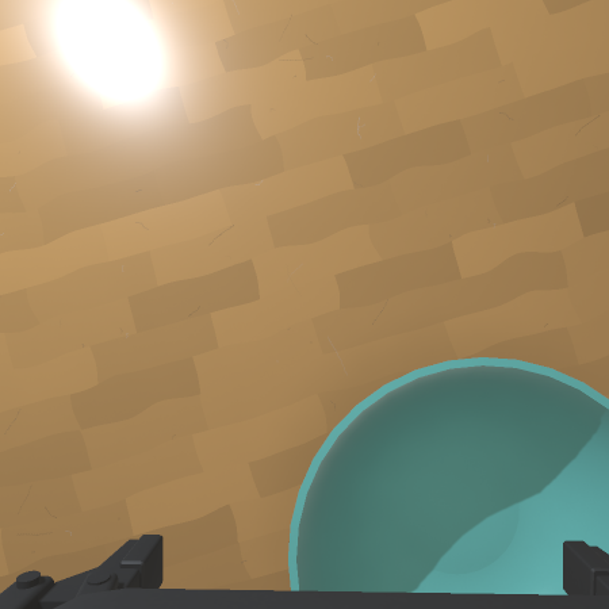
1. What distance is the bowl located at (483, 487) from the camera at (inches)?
8.8 in.
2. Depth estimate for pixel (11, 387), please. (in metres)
0.240 m.
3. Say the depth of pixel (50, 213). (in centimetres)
24.3 cm.
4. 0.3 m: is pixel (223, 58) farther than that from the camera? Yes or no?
No.
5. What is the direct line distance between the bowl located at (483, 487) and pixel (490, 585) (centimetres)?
4.2 cm.
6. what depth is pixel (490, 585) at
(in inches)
8.7 in.
